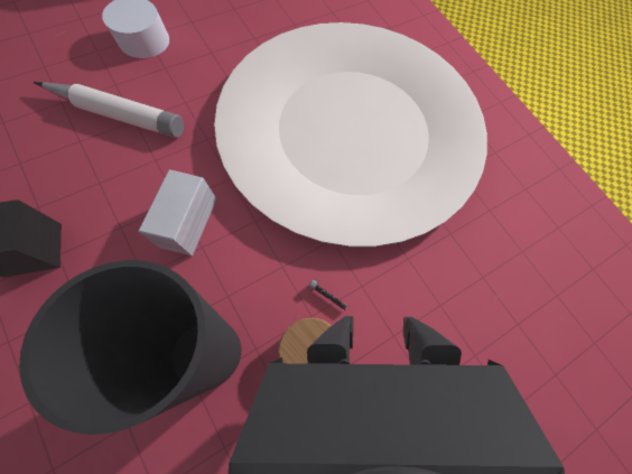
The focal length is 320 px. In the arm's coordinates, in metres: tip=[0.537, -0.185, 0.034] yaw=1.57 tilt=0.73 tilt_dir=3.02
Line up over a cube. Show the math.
Cube: pixel (27, 240)
Going straight down, the gripper lands at: (367, 334)
Offset right in the image ≈ -0.226 m
Offset up in the image ≈ 0.053 m
Image right, in the arm's axes = (cos(yaw), sin(yaw)) = (cos(1.57), sin(1.57)) = (0.001, 1.000)
Image up, in the arm's axes = (-sin(yaw), cos(yaw)) = (-1.000, 0.001)
Move = offset right × image right + offset up × image up = -0.226 × (0.001, 1.000) + 0.053 × (-1.000, 0.001) = (-0.053, -0.226) m
Target = tip + move = (0.537, -0.185) + (-0.053, -0.226) = (0.484, -0.411) m
Distance to move = √((-0.053)² + (-0.226)²) = 0.232 m
Lined up already (within 0.02 m)? 0.232 ≥ 0.02, so no
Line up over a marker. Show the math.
Marker: pixel (118, 108)
Going straight down, the gripper lands at: (367, 334)
Offset right in the image ≈ -0.204 m
Offset up in the image ≈ 0.173 m
Image right, in the arm's axes = (cos(yaw), sin(yaw)) = (cos(1.57), sin(1.57)) = (0.001, 1.000)
Image up, in the arm's axes = (-sin(yaw), cos(yaw)) = (-1.000, 0.001)
Move = offset right × image right + offset up × image up = -0.204 × (0.001, 1.000) + 0.173 × (-1.000, 0.001) = (-0.173, -0.204) m
Target = tip + move = (0.537, -0.185) + (-0.173, -0.204) = (0.364, -0.389) m
Distance to move = √((-0.173)² + (-0.204)²) = 0.267 m
Lined up already (within 0.02 m)? 0.267 ≥ 0.02, so no
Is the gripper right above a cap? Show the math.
Cap: pixel (136, 27)
Going straight down, the gripper lands at: (367, 334)
Offset right in the image ≈ -0.204 m
Offset up in the image ≈ 0.254 m
Image right, in the arm's axes = (cos(yaw), sin(yaw)) = (cos(1.57), sin(1.57)) = (0.001, 1.000)
Image up, in the arm's axes = (-sin(yaw), cos(yaw)) = (-1.000, 0.001)
Move = offset right × image right + offset up × image up = -0.204 × (0.001, 1.000) + 0.254 × (-1.000, 0.001) = (-0.254, -0.204) m
Target = tip + move = (0.537, -0.185) + (-0.254, -0.204) = (0.283, -0.389) m
Distance to move = √((-0.254)² + (-0.204)²) = 0.326 m
Lined up (within 0.02 m)? 0.326 ≥ 0.02, so no
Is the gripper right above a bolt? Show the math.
Bolt: pixel (325, 294)
Going straight down, the gripper lands at: (367, 334)
Offset right in the image ≈ -0.032 m
Offset up in the image ≈ 0.028 m
Image right, in the arm's axes = (cos(yaw), sin(yaw)) = (cos(1.57), sin(1.57)) = (0.001, 1.000)
Image up, in the arm's axes = (-sin(yaw), cos(yaw)) = (-1.000, 0.001)
Move = offset right × image right + offset up × image up = -0.032 × (0.001, 1.000) + 0.028 × (-1.000, 0.001) = (-0.028, -0.032) m
Target = tip + move = (0.537, -0.185) + (-0.028, -0.032) = (0.509, -0.217) m
Distance to move = √((-0.028)² + (-0.032)²) = 0.043 m
Lined up (within 0.02 m)? 0.043 ≥ 0.02, so no
